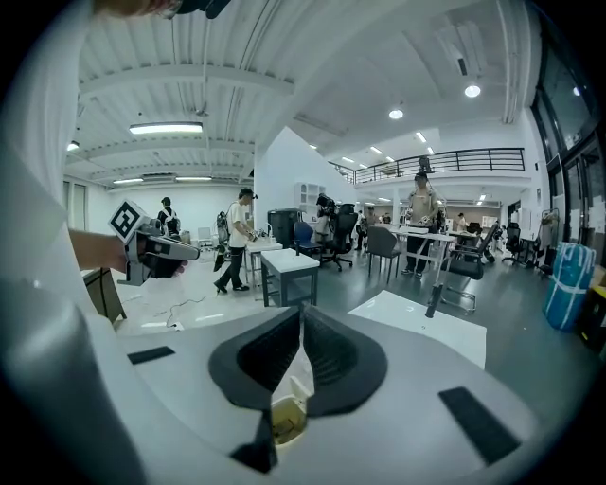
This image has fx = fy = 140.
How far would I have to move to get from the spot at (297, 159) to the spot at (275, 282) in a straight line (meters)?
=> Roughly 3.387 meters.
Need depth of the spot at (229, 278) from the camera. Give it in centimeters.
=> Close to 208.4 centimeters.
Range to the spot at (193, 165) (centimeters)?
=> Close to 343.1 centimeters.
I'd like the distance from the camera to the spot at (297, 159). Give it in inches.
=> 144.9 inches.
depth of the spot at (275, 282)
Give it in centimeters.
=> The depth is 169.8 centimeters.
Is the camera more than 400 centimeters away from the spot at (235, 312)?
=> No
